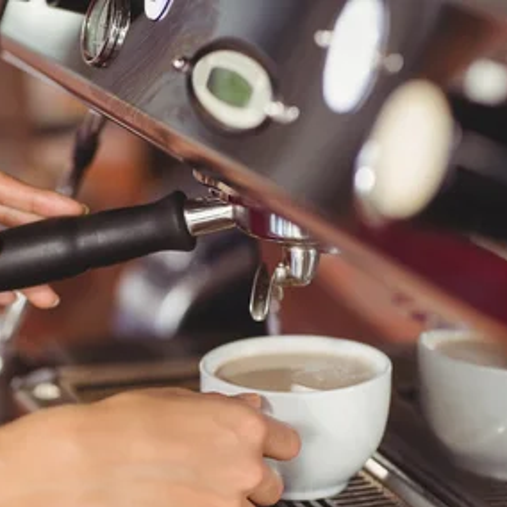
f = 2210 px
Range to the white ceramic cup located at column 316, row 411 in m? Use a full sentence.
From the lens, the white ceramic cup located at column 316, row 411 is about 1.086 m away.

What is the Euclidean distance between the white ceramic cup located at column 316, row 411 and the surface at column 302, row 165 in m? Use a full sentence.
In the real scene, the white ceramic cup located at column 316, row 411 and the surface at column 302, row 165 are separated by 0.203 m, point to point.

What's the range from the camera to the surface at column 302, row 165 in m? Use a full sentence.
The surface at column 302, row 165 sits 0.914 m from the camera.

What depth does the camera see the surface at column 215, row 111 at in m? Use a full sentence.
From the lens, the surface at column 215, row 111 is about 0.967 m away.

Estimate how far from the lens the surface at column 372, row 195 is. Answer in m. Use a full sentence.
The surface at column 372, row 195 lies at roughly 0.879 m from the camera.

